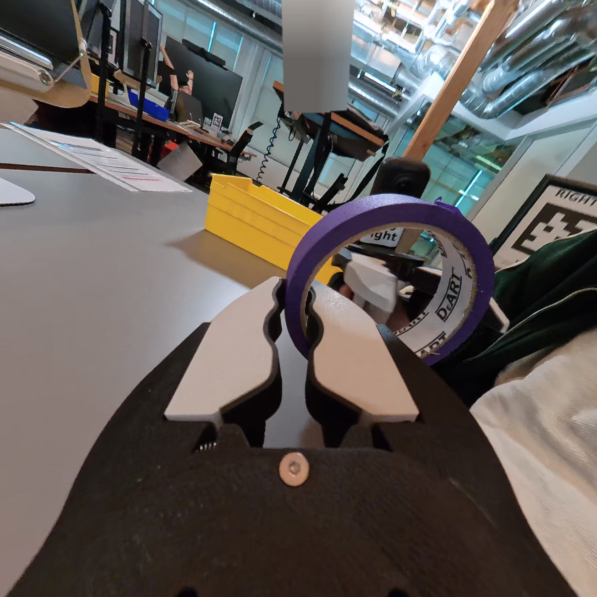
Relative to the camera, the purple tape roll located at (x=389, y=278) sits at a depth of 0.14 metres.
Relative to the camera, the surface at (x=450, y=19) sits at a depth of 2.30 metres.
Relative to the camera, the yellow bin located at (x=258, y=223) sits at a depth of 0.46 metres.
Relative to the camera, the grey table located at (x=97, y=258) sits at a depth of 0.28 metres.
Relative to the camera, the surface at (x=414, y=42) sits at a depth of 3.45 metres.
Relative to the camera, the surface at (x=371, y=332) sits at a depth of 0.09 metres.
